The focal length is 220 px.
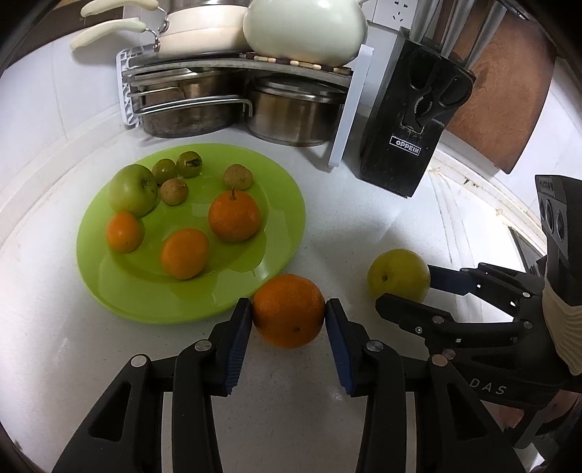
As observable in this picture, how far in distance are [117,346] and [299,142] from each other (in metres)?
0.329

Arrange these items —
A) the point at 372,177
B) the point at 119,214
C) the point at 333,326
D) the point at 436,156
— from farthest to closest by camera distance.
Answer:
the point at 436,156
the point at 372,177
the point at 119,214
the point at 333,326

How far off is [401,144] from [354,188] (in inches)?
3.37

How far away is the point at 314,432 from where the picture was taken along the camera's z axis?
10.4cm

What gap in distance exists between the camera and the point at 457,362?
6.7 centimetres

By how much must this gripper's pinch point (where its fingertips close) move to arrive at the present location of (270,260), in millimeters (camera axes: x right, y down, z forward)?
(-13, -25, 31)

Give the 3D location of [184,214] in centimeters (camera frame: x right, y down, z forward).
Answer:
(-9.7, -3.0, 19.2)

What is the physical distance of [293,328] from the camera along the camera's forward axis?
0.113 meters

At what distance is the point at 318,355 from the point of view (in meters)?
0.139

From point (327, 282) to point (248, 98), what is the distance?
0.283 metres

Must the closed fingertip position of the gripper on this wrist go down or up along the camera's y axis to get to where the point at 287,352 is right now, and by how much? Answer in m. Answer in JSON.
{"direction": "down", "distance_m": 0.035}

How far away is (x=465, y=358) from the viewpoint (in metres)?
0.067

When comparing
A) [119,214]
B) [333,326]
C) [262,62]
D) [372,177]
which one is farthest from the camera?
[372,177]

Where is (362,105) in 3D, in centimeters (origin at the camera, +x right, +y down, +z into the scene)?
(14.8, -28.6, 37.0)

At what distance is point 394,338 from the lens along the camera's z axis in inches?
5.98

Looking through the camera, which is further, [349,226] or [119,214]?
[349,226]

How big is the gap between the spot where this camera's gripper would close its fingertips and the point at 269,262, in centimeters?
4.0

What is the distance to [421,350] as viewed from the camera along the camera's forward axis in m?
0.147

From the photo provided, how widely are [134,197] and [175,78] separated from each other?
19.2 cm

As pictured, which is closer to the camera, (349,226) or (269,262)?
(269,262)

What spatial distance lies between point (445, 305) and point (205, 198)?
26.3cm

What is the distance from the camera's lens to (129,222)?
147mm

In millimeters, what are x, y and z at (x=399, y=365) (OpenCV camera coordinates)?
(39, 42, 65)

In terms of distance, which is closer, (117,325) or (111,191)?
(117,325)

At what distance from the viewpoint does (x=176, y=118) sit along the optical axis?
0.264m

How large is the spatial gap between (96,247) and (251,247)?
14.1 cm

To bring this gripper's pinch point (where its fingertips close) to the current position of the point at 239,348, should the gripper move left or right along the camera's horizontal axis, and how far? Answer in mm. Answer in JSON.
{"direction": "left", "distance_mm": 21}
